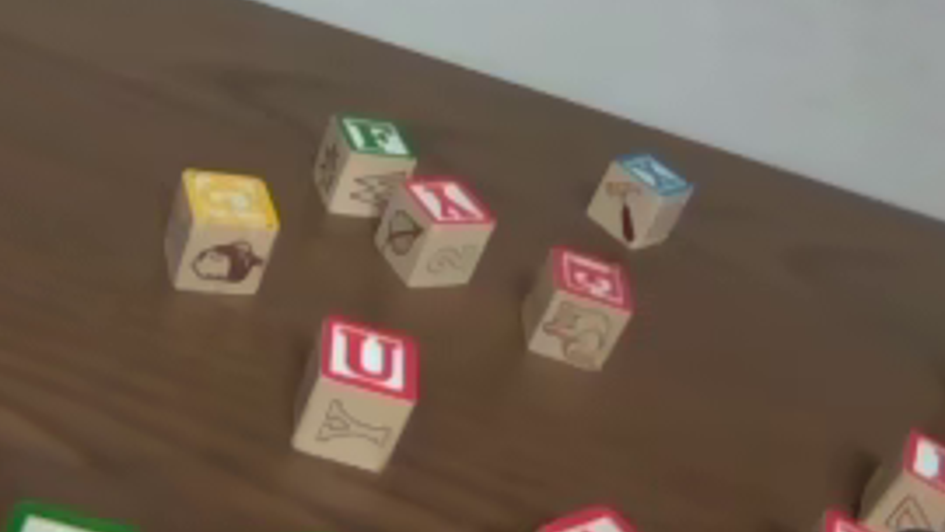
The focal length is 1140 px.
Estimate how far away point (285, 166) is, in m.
0.486
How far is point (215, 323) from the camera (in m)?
0.386
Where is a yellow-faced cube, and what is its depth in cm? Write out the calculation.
Pixel: (225, 225)
Endpoints: (215, 293), (228, 175)
Apparent size = √((228 − 215)² + (293 − 175)²) = 119 px
Physical size ≈ 4.1 cm
Distance from the camera = focal length × physical size / apparent size = 1140 × 4.1 / 119 = 39.3 cm
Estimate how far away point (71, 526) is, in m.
0.261
